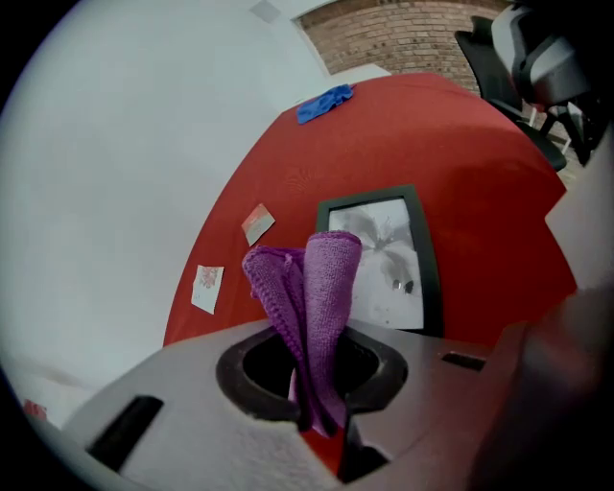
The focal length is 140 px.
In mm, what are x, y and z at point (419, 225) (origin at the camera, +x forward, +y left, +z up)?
(115, -103, 18)

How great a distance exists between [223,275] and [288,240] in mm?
146

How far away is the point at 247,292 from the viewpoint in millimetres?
194

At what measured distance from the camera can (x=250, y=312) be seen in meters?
0.176

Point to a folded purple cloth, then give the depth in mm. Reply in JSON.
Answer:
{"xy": [316, 289], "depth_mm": 86}

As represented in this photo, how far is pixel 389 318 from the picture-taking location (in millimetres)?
99

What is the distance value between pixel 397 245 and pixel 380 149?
0.177 meters

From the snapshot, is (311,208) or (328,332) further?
(311,208)

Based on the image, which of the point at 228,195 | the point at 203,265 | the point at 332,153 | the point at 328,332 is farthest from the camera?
the point at 228,195

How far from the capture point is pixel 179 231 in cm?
33.5

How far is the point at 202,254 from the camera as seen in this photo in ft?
1.018

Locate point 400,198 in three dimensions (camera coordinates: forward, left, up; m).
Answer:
(0.135, -0.097, 0.049)

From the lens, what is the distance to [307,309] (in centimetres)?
8.5

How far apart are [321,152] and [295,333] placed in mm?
302

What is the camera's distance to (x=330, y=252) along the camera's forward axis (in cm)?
9.2

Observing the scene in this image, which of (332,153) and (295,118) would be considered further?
(295,118)

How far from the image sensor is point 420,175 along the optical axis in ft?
0.476

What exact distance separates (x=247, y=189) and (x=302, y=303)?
34.0cm
